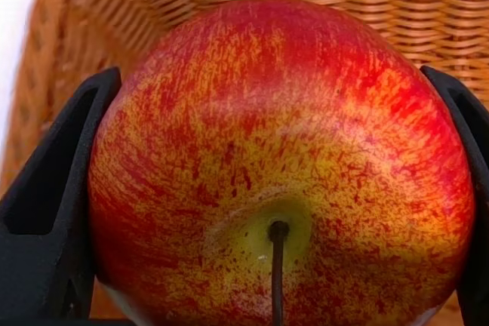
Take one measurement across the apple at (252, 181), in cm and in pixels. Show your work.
Actual size ≈ 6.5 cm
Edge pixels: (88, 179), (471, 185)
Size in pixels = √((471 − 88)² + (185 − 179)²) = 383 px
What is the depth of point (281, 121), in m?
0.072
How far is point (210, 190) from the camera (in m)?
0.075
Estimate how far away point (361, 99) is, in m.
0.075
